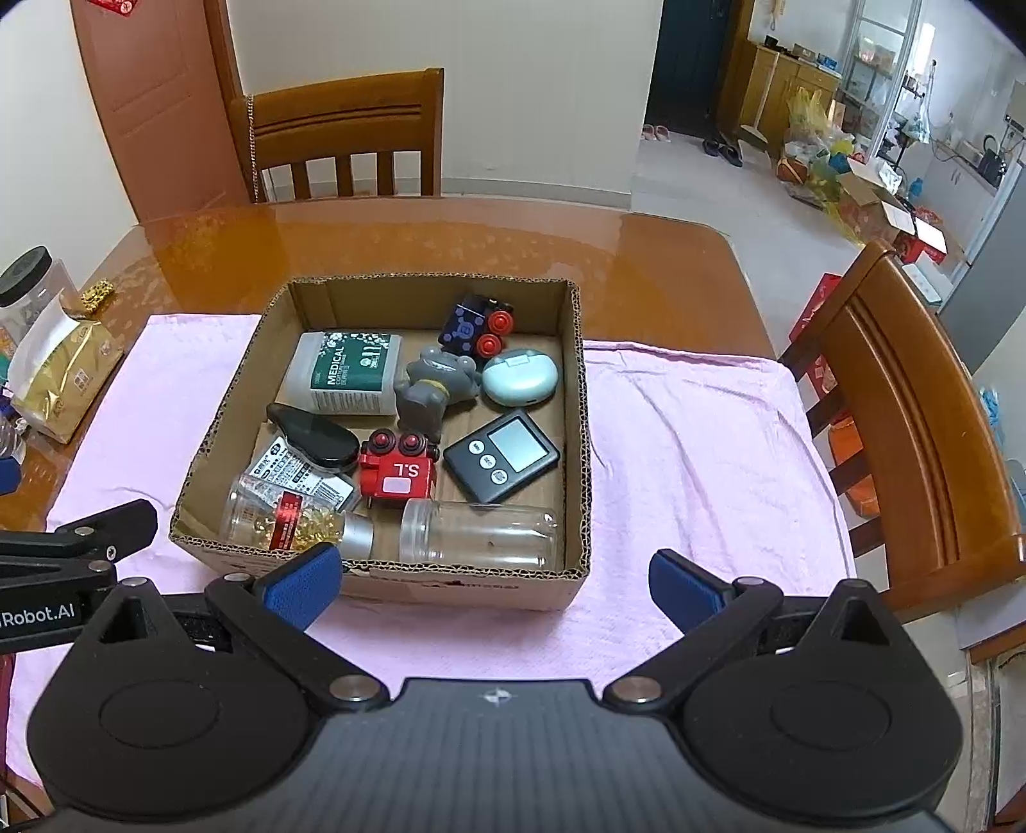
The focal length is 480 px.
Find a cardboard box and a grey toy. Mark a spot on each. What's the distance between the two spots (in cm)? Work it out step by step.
Cardboard box: pixel (408, 305), depth ≈ 39.8 cm
Grey toy: pixel (440, 380), depth ≈ 33.8 cm
Offset across the image ≈ 8.3 cm
Depth offset = 39.8 - 33.8 = 6.0 cm
Total distance = √(offset across the image² + depth offset²) = √(8.3² + 6.0²) = 10.2 cm
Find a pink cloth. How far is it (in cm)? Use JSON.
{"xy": [706, 464], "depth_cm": 35.8}
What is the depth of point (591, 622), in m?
0.294
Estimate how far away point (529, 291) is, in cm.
38.2
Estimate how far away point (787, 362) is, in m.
0.526
